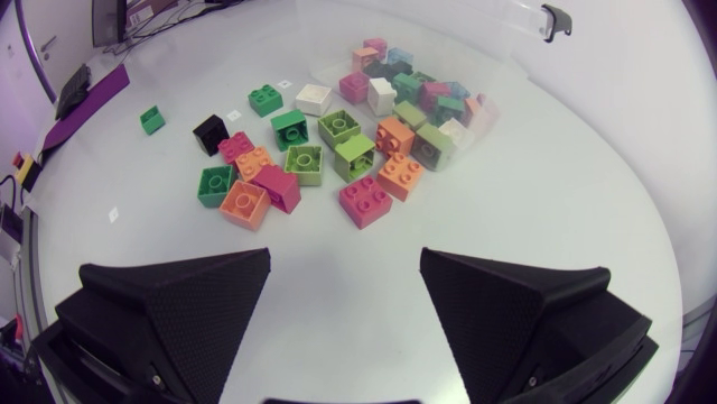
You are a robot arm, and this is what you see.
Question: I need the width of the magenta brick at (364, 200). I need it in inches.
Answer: 1.3 inches

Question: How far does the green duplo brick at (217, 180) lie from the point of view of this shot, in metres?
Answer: 0.212 metres

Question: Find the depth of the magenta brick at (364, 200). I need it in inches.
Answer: 7.8 inches

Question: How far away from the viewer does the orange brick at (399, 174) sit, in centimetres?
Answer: 21.7 centimetres

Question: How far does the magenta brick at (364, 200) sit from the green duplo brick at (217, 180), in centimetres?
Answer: 13.4 centimetres

